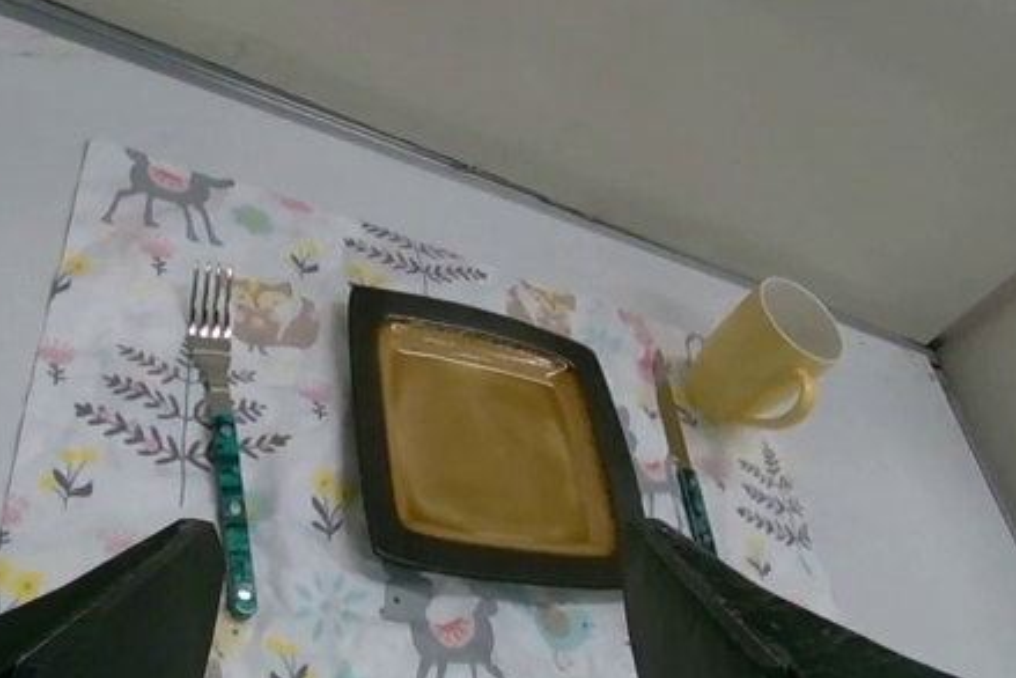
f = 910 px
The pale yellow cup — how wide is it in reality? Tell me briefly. It measures about 0.089 m.
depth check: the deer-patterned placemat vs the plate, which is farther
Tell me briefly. The plate lies farther out.
